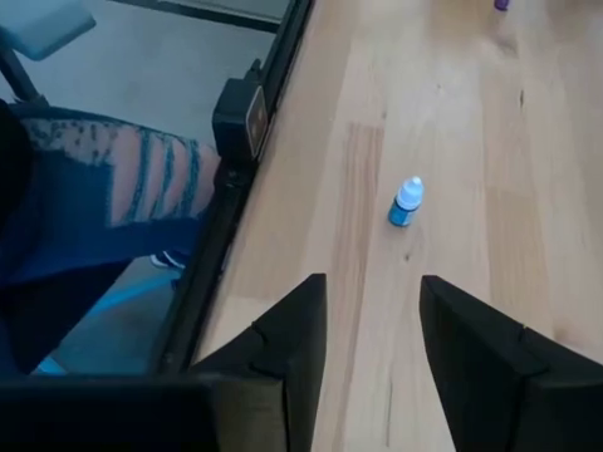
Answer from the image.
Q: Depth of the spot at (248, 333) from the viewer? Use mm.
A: Around 73 millimetres.
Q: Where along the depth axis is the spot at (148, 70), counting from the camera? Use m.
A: Depth: 1.530 metres.
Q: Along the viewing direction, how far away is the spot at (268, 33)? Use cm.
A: Close to 167.8 centimetres.
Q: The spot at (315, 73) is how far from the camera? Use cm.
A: The camera is 40.3 centimetres from the spot at (315, 73).
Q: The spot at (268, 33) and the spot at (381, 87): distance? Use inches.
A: Roughly 57.2 inches.
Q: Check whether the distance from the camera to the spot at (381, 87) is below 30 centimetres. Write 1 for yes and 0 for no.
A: 0
